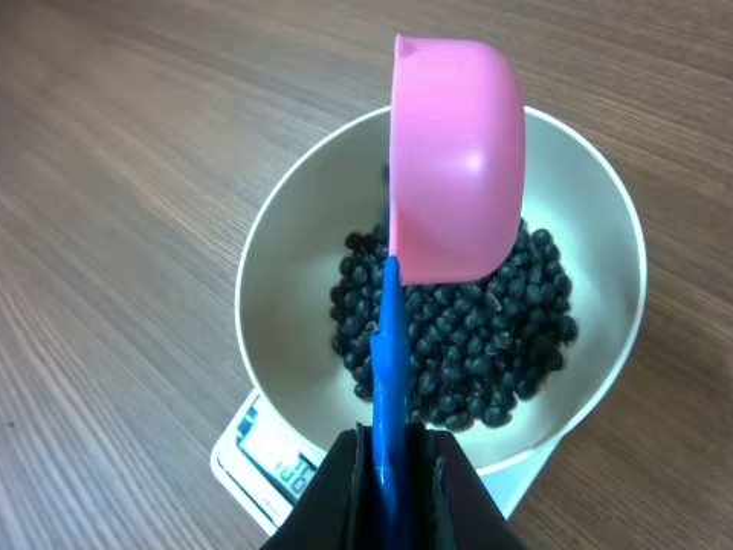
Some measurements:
What is the depth value of pixel column 530, row 171? Answer: The camera is 0.229 m from pixel column 530, row 171.
camera to pixel column 25, row 448 distance pls Answer: Close to 0.364 m.
Estimate depth: pixel column 200, row 194. Answer: It's about 0.404 m away.
Estimate how far from the lens pixel column 116, row 38 is. Answer: Looks like 0.534 m.
